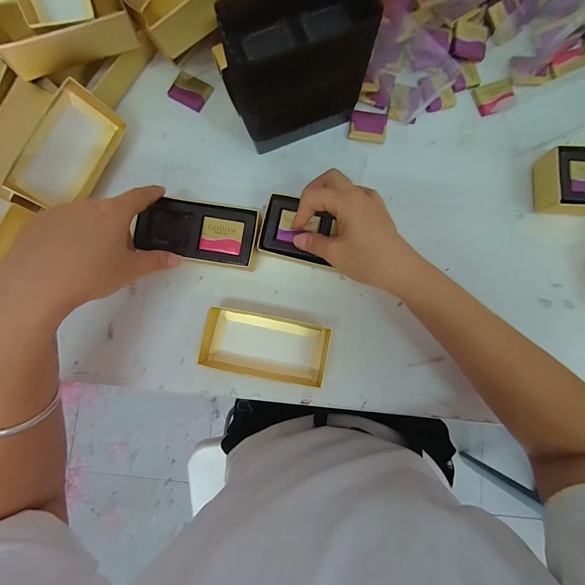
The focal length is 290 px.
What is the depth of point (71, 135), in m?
0.282
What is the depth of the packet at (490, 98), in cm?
32.1
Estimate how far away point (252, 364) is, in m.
0.268
